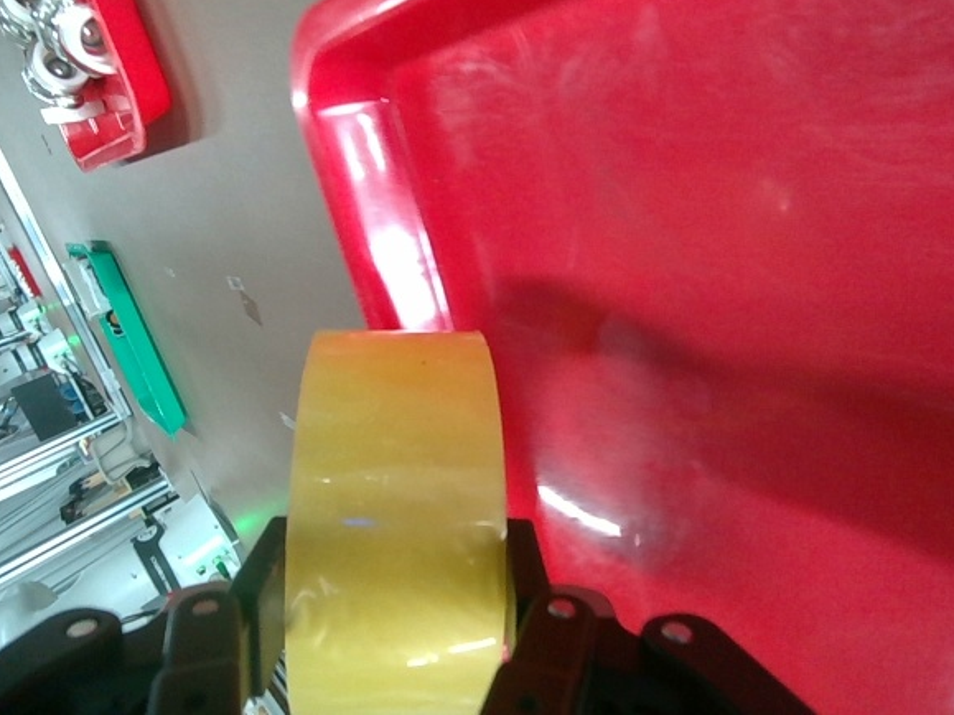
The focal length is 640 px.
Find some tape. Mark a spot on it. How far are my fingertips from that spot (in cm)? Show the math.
Where the fingertips would meet: pixel (405, 554), depth ≈ 16.4 cm
Tape: pixel (394, 534), depth ≈ 13.8 cm
Ahead = object depth − fingertip depth = 13.8 − 16.4 = -2.6 cm
Right of the fingertips ≈ -0.1 cm
Down from the fingertips ≈ -1.4 cm
Distance = √(ahead² + right² + down²) = √((-2.6)² + (-0.1)² + (-1.4)²) = 3.0 cm
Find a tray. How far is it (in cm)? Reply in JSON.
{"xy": [742, 256], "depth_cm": 16.0}
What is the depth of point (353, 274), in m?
0.262
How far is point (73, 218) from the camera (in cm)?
108.1
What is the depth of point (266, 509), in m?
0.822
